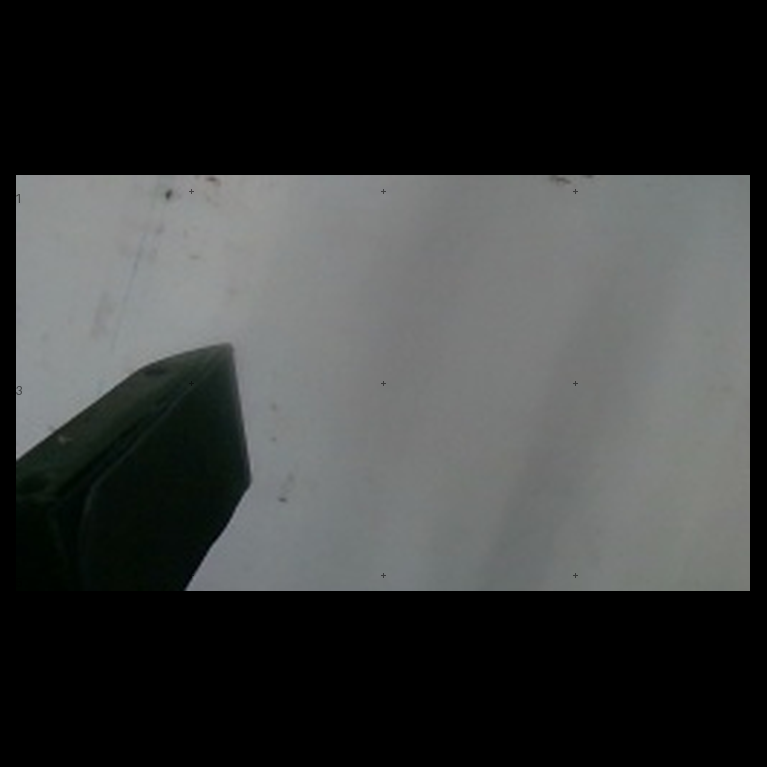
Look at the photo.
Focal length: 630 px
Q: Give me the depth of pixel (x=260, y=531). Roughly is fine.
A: 0.22 metres.
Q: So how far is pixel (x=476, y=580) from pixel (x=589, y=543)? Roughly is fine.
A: 0.04 metres.
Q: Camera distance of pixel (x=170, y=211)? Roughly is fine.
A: 0.23 metres.
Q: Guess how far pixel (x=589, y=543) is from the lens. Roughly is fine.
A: 0.20 metres.
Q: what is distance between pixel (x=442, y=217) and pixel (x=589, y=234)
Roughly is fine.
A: 0.05 metres.
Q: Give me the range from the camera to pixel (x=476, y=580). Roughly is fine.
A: 0.21 metres.
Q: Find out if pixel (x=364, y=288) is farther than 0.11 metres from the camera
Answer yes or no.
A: Yes.
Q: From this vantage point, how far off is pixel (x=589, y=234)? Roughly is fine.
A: 0.20 metres.
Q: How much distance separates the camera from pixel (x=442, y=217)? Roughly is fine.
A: 0.21 metres.
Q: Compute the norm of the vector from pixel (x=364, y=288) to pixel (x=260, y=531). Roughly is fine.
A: 0.09 metres.
